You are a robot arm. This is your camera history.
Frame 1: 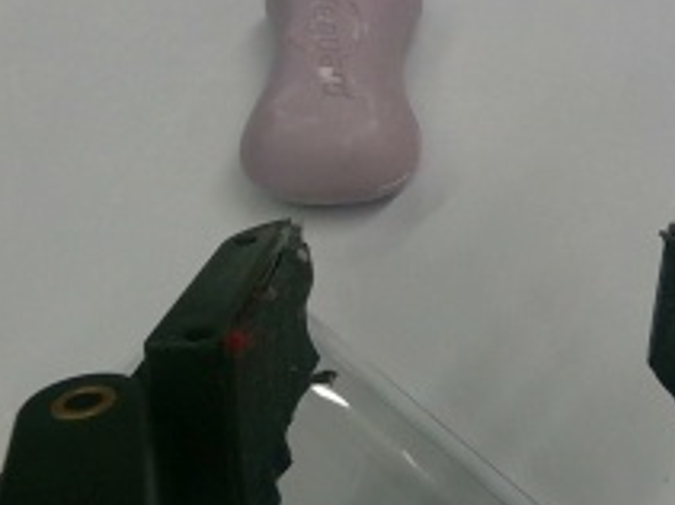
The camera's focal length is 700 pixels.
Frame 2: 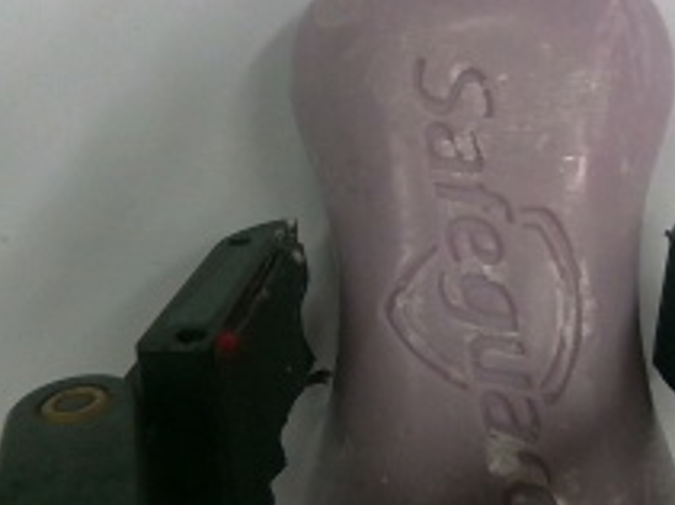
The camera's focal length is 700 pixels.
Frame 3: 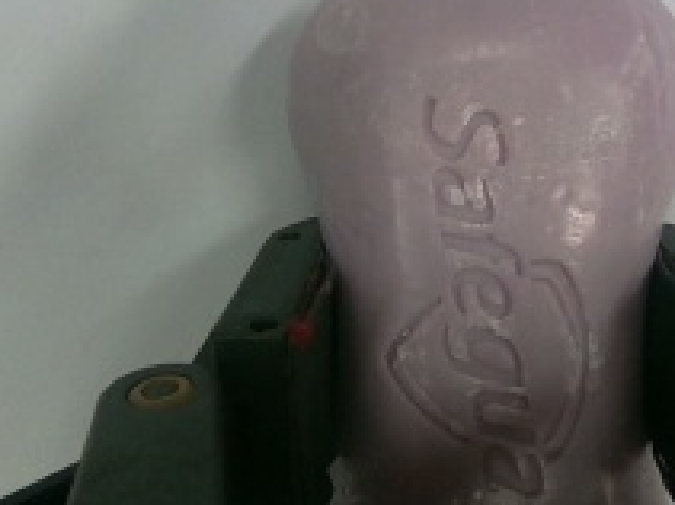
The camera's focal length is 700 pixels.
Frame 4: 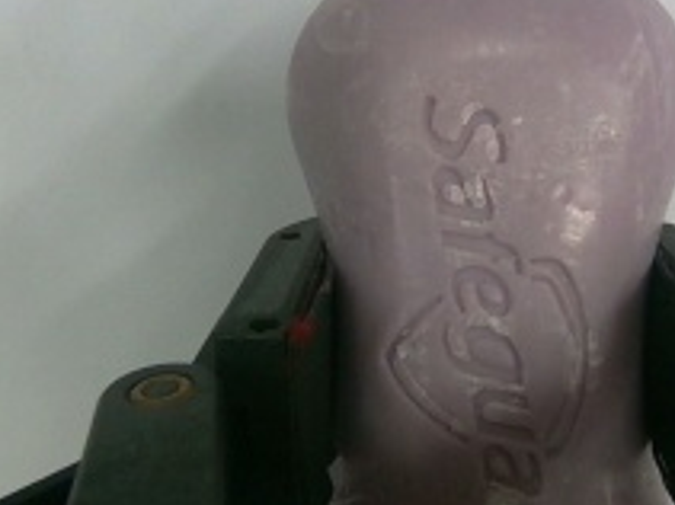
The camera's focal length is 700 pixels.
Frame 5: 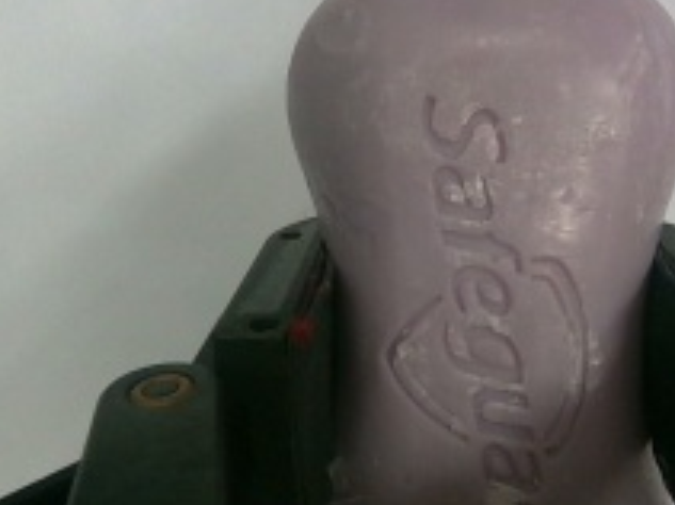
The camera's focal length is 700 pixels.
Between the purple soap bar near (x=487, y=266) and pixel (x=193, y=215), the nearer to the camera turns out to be the purple soap bar near (x=487, y=266).
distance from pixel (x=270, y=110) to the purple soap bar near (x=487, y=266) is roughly 14.8 cm
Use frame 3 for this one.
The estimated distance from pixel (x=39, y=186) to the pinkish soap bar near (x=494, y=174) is 7.8 cm.
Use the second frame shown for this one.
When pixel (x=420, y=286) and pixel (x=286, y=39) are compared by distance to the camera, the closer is pixel (x=420, y=286).
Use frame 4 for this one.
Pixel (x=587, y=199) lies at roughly 6.7 cm from the camera.
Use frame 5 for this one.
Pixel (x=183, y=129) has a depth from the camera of 20.9 cm.
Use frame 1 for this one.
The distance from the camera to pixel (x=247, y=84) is 24.0 cm.
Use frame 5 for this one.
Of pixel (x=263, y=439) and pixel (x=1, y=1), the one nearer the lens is pixel (x=263, y=439).
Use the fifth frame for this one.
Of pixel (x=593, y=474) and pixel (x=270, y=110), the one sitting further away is pixel (x=270, y=110).
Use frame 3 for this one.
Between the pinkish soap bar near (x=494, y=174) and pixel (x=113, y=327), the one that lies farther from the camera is pixel (x=113, y=327).
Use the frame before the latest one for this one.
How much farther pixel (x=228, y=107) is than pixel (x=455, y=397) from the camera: 7.7 cm.
